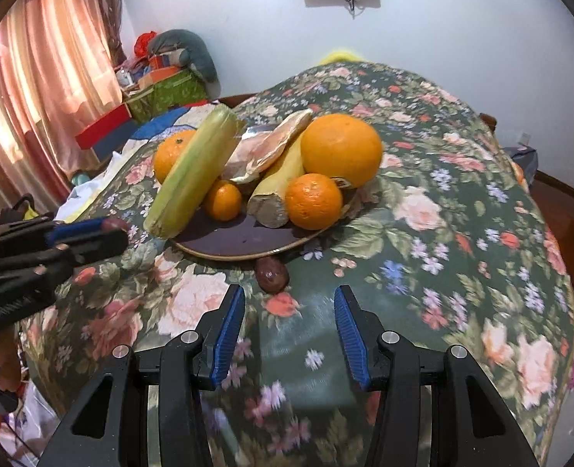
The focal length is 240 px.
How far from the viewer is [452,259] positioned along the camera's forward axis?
141mm

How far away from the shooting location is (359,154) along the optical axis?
0.148m

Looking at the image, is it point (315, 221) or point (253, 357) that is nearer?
point (253, 357)

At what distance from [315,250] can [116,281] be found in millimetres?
170

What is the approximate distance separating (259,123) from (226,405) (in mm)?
407

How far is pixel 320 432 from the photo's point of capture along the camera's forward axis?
0.085 metres

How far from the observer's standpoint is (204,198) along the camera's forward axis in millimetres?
183

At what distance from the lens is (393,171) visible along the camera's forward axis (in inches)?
7.95

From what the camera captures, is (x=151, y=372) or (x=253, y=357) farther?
(x=253, y=357)

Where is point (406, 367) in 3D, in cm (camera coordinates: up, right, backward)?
(-4.1, 3.7, -5.9)

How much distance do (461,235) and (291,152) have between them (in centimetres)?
15.7

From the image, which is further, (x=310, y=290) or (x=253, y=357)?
(x=310, y=290)

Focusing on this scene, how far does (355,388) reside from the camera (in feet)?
0.326

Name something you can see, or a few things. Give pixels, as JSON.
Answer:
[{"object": "pink curtain", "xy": [43, 74]}]

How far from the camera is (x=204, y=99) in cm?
149.0

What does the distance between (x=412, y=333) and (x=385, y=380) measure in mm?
68

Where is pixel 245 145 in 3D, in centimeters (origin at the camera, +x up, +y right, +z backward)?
(9.1, -4.4, -23.5)

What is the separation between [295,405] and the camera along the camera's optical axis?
9.7cm
